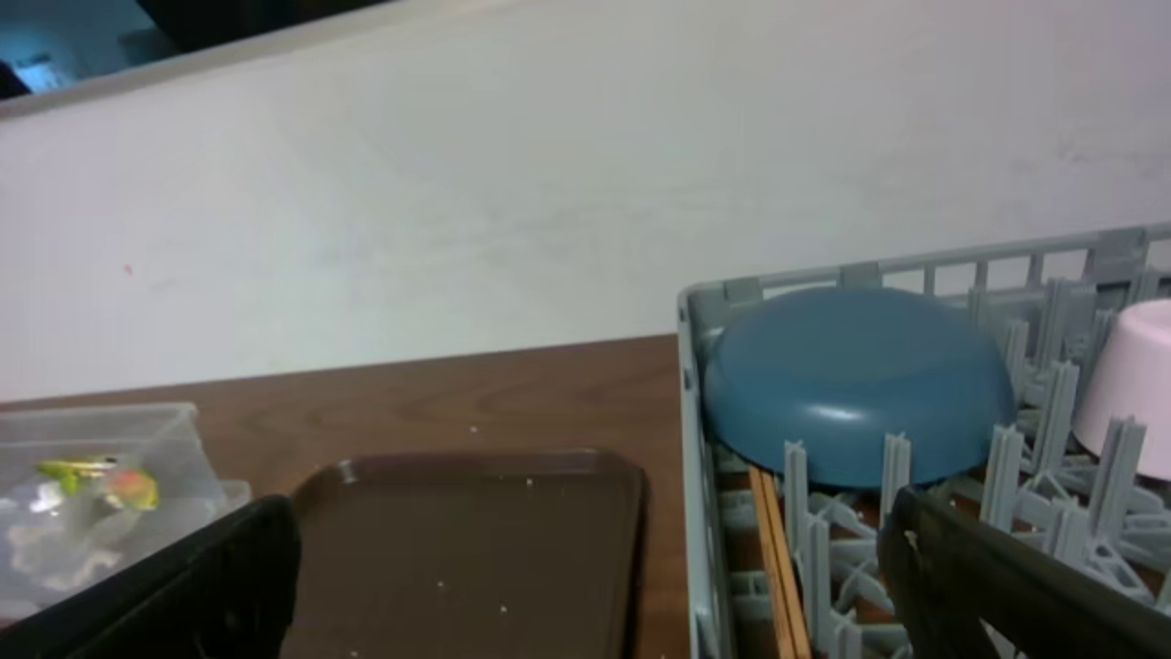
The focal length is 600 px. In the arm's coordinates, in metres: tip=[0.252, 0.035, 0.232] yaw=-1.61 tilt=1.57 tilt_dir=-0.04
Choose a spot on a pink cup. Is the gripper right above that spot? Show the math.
Pink cup: pixel (1128, 392)
Going straight down, the gripper lands: below the image
Error right in the image ≈ 0.278 m
Error up in the image ≈ 0.218 m
Image right, in the arm's axes = (cos(yaw), sin(yaw)) = (cos(-1.61), sin(-1.61)) = (-0.039, -0.999)
Image up, in the arm's axes = (-sin(yaw), cos(yaw)) = (0.999, -0.039)
Move = error right * image right + error up * image up = 0.278 * (-0.039, -0.999) + 0.218 * (0.999, -0.039) = (0.207, -0.286) m
Target = tip + move = (0.252, 0.035) + (0.207, -0.286) = (0.459, -0.251) m
Length of the move = sqrt(0.207^2 + (-0.286)^2) = 0.353 m
Lined up (within 0.02 m)? 0.353 >= 0.02, so no
